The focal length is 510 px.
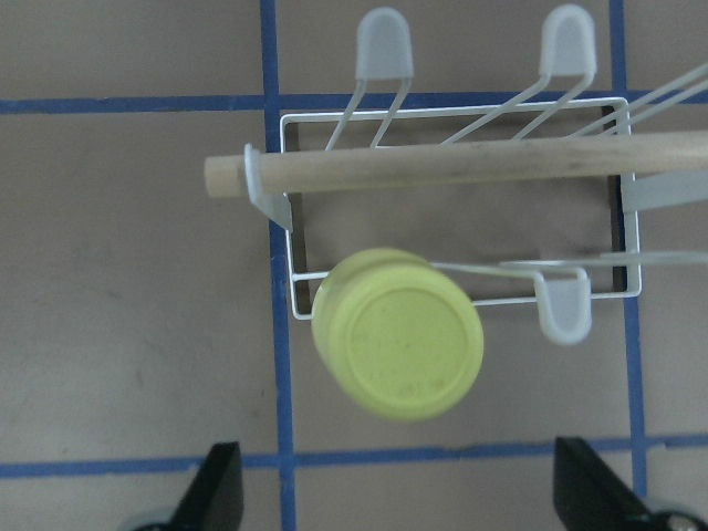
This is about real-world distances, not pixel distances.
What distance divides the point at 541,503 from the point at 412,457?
0.09 metres

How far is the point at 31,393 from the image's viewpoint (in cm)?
33.2

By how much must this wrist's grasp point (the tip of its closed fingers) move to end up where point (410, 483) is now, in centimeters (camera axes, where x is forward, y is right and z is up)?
(18.2, 2.3, -8.8)

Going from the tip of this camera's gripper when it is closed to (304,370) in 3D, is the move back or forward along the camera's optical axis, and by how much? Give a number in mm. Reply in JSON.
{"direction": "forward", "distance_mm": 179}

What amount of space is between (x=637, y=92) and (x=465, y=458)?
275 millimetres

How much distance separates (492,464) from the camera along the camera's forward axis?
1.128ft

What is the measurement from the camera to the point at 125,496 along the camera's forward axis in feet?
1.10

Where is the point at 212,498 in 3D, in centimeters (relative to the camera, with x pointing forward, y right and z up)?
(11.6, -3.4, -5.4)

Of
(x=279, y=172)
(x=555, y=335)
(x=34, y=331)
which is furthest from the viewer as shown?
(x=34, y=331)

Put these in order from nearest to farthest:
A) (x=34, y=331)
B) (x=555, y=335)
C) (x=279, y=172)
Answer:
(x=279, y=172) < (x=555, y=335) < (x=34, y=331)

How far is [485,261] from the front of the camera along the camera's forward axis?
0.34 meters

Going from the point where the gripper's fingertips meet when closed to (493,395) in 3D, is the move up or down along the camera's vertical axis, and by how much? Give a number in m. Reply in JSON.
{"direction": "down", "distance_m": 0.030}

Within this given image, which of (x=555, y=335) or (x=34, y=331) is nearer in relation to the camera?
(x=555, y=335)

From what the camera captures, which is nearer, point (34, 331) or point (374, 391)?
point (374, 391)

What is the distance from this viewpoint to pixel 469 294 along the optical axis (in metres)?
0.34

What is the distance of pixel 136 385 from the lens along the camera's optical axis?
335mm

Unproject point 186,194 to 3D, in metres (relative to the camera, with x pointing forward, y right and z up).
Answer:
(0.336, -0.114, 0.045)

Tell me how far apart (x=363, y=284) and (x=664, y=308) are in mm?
263

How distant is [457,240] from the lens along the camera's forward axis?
1.125 feet

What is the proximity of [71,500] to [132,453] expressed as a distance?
51 mm

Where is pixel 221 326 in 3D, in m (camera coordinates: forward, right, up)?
(0.337, -0.091, -0.043)

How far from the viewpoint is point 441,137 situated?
34.3cm

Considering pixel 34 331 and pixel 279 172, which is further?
pixel 34 331

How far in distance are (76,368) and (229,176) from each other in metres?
0.24

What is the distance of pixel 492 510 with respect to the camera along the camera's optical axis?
1.128 ft

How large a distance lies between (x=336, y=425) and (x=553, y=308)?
0.648 feet

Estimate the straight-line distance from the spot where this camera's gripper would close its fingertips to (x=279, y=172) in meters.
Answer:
0.10
